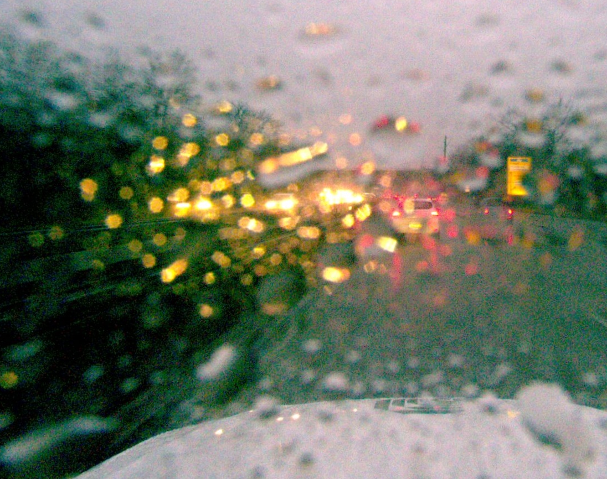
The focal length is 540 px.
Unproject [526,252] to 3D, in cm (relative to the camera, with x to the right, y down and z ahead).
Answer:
(2480, 154, 5632)

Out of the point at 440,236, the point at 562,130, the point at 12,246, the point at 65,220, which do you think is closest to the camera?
the point at 12,246

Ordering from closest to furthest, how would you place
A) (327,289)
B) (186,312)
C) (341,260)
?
(186,312) < (327,289) < (341,260)

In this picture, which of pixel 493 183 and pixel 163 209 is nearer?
pixel 163 209

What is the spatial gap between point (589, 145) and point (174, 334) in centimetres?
5736

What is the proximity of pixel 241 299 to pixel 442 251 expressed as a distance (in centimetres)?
1088

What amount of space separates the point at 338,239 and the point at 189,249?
979 cm

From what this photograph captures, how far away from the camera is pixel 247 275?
10141mm

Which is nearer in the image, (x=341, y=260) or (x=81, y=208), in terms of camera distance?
(x=341, y=260)

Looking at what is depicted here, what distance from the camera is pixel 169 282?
647 centimetres

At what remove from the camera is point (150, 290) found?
603cm

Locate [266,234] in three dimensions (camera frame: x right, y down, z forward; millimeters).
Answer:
(-670, -133, 11611)

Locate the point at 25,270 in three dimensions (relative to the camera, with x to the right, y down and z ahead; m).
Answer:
(-2.12, 0.21, 4.82)

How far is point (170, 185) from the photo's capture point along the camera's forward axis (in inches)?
1931

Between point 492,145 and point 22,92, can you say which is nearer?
point 22,92

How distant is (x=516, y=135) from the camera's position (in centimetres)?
5564

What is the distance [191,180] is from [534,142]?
3593 centimetres

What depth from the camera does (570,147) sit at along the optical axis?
5344cm

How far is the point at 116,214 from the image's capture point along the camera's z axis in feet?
132

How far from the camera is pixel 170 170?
49.4m

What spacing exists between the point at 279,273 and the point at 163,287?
4283mm

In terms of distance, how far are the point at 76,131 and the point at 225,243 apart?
2866cm

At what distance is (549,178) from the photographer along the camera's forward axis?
180ft
